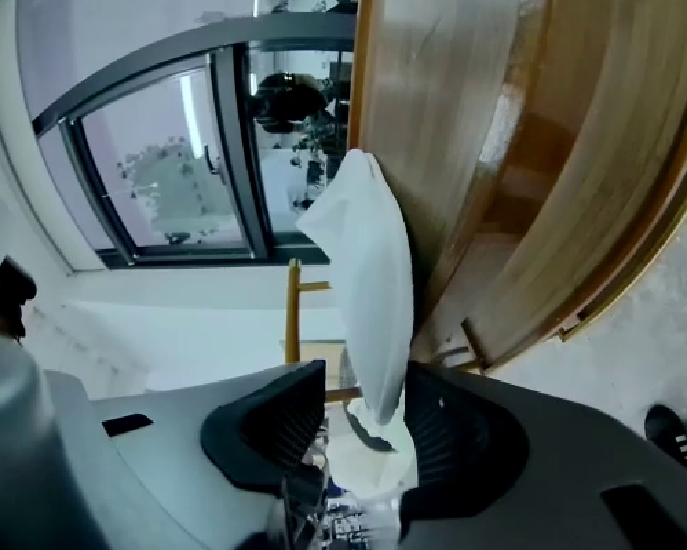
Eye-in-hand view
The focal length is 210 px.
the spot at pixel (262, 230) depth value - 35.9 inches
true distance the spot at pixel (262, 230) to the spot at pixel (234, 226) - 5.7 inches
the spot at pixel (172, 303) depth value - 32.8 inches
closer to camera (the spot at pixel (223, 343) vs the spot at pixel (234, 226)) - the spot at pixel (234, 226)
the spot at pixel (211, 287) depth estimate - 35.6 inches
Distance (the spot at pixel (288, 135), the spot at pixel (172, 303)) - 35.6 inches
range the spot at pixel (211, 287) to the spot at pixel (223, 343) - 15.7 inches
